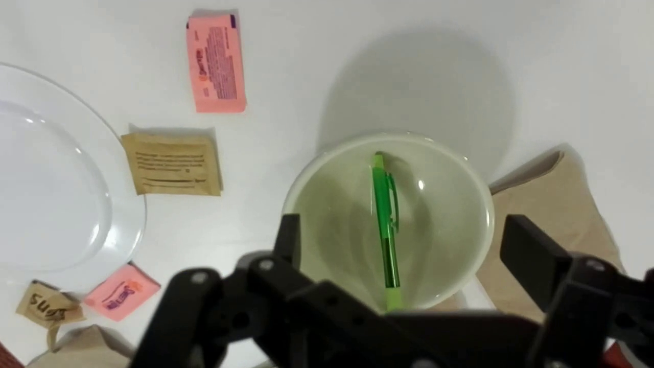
Prompt: Depth estimate for the spot at (476, 162), please. Give it in inches. No need to be exact.
Response: 11

Prompt: Find the distance between the bowl at pixel (454, 225) and the camera. Give it in inches. No need to be exact.
Response: 10

Prompt: farther from camera: the brown napkin at pixel (557, 204) or the spot at (625, 62)?
Response: brown napkin at pixel (557, 204)

Prompt: Can you estimate how far the green pen at pixel (381, 204) is from the bowl at pixel (454, 225) (inches)? No need to be exact.
Response: 2

Prompt: the depth at the green pen at pixel (381, 204) (inches)? No need to be exact.
Response: 10

